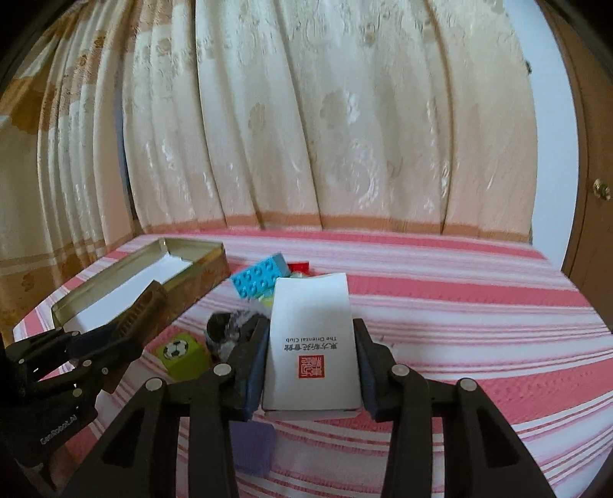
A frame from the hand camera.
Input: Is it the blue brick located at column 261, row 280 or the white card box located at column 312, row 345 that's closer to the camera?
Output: the white card box
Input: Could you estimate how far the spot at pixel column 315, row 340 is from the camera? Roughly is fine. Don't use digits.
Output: ten centimetres
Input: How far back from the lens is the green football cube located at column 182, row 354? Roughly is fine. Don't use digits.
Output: seventeen centimetres
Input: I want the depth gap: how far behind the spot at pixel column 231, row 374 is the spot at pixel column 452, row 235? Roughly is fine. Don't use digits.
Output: thirty-seven centimetres
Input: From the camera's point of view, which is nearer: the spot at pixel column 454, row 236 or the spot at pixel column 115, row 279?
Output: the spot at pixel column 115, row 279
